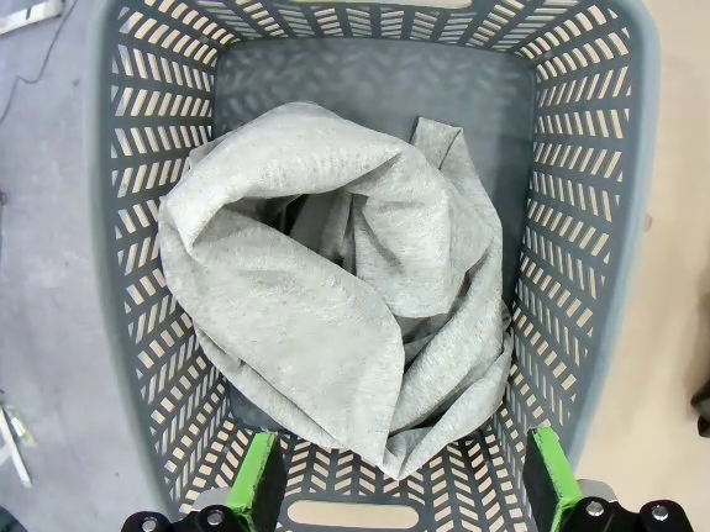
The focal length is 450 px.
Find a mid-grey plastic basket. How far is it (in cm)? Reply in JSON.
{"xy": [547, 83], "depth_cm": 23.0}
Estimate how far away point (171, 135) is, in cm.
20.1
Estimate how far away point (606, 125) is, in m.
0.17
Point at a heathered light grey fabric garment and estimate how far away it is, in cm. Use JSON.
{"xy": [358, 324], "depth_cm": 22.5}
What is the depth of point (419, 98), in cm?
25.1
